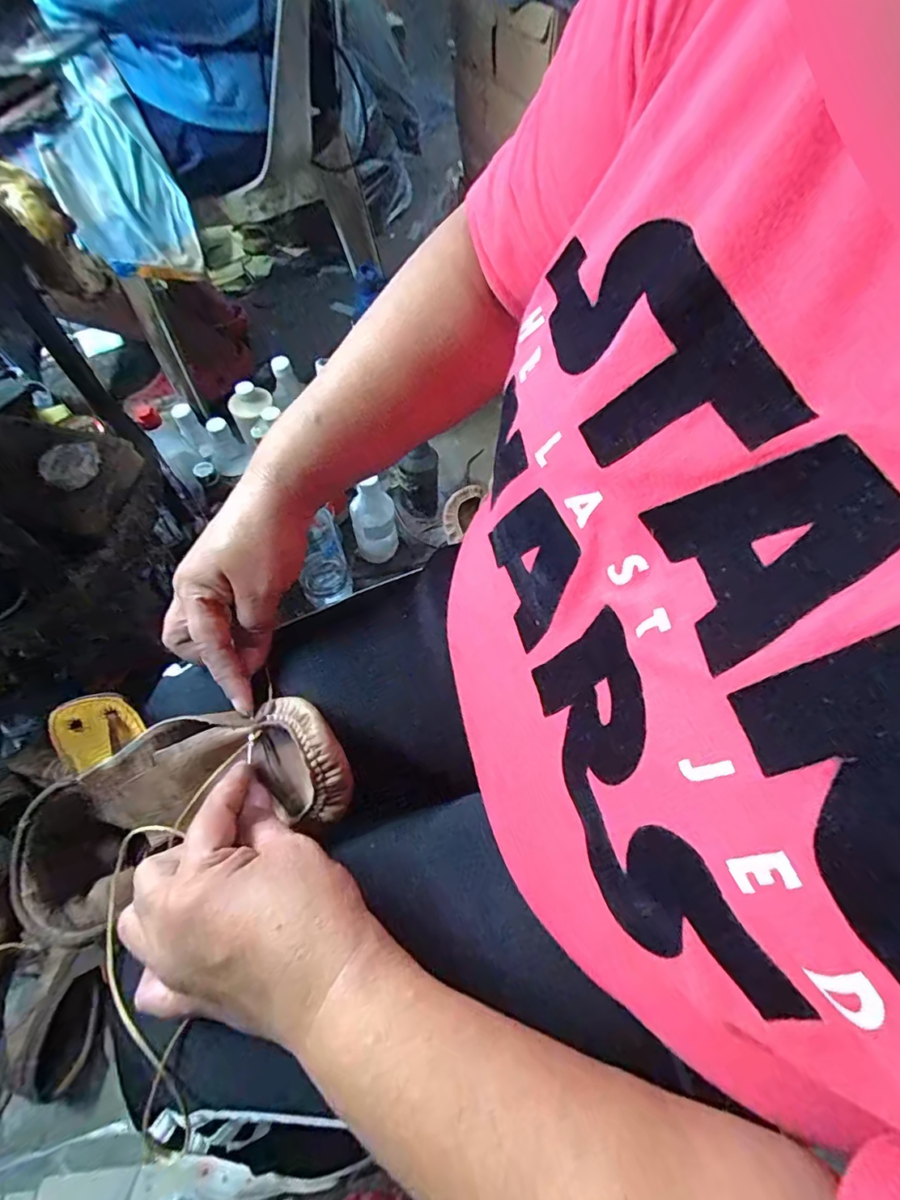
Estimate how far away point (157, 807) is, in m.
0.275
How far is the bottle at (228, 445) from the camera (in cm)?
82.6
